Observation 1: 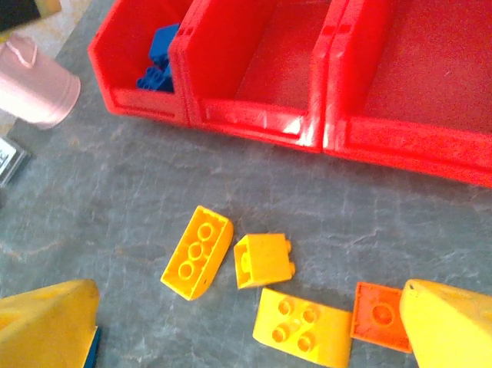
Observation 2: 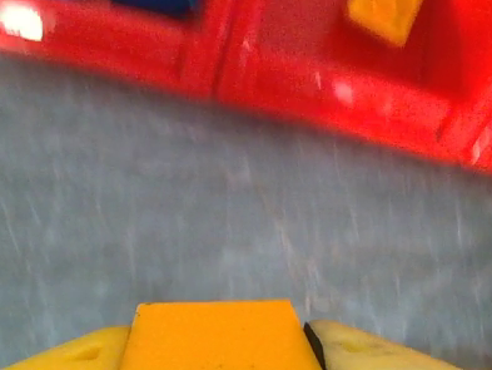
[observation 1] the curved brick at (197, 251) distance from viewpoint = 23.4 cm
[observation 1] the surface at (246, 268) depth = 21.1 cm
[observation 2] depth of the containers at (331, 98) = 21.9 cm
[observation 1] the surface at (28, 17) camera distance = 13.6 cm
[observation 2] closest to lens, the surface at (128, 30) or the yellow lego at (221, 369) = the yellow lego at (221, 369)
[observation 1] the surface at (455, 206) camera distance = 18.8 cm
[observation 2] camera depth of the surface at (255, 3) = 18.9 cm
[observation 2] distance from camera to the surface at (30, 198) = 22.2 cm
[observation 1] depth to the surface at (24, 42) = 35.6 cm
